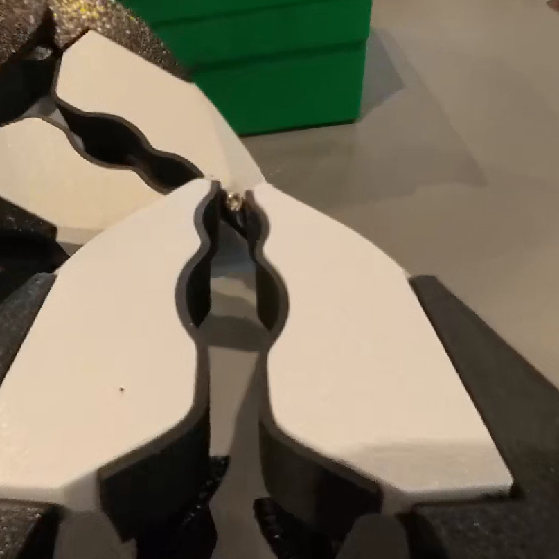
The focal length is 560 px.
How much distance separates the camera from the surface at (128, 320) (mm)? approximately 85 mm
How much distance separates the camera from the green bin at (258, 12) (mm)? approximately 274 mm
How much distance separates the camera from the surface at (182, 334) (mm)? approximately 83 mm
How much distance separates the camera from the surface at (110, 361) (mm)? approximately 78 mm
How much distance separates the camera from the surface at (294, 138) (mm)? approximately 328 mm
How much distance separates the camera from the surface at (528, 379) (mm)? approximately 81 mm
